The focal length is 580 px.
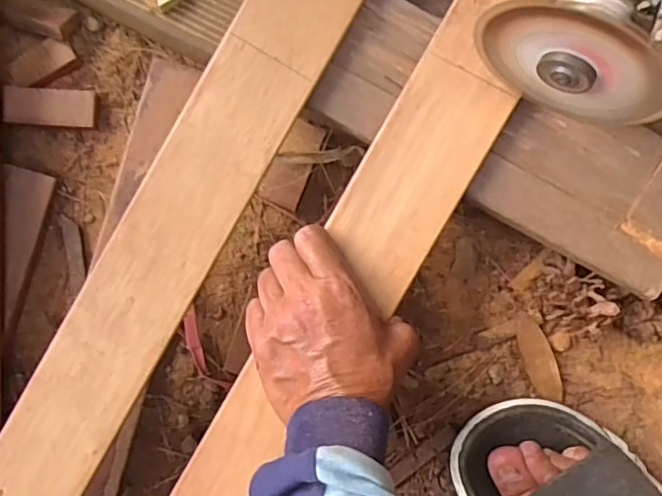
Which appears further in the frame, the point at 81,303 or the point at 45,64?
the point at 45,64

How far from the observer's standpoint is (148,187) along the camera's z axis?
0.366 m

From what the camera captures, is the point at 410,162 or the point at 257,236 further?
the point at 257,236

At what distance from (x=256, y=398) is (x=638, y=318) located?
0.876 ft

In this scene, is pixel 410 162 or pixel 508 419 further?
pixel 508 419

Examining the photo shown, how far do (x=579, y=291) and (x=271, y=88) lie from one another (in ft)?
0.804

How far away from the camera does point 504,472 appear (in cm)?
39.9

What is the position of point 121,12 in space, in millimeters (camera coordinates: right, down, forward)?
(-155, -174, 423)

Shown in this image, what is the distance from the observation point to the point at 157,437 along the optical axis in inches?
16.53

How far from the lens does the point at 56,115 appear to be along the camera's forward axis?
0.424 meters

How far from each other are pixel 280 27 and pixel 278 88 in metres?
0.039

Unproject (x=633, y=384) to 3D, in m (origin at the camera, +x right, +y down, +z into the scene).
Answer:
(0.220, 0.100, 0.429)

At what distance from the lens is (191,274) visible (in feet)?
1.204

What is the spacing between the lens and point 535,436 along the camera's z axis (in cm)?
40.9

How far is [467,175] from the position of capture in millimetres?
365

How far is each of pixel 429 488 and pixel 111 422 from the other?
8.99 inches

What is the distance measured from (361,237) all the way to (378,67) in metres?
0.113

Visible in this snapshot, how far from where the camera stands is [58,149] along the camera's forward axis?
1.427ft

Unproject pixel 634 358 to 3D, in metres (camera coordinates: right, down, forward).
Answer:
(0.221, 0.081, 0.430)

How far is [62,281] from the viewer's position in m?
0.430

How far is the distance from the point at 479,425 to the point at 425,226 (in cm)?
14.8
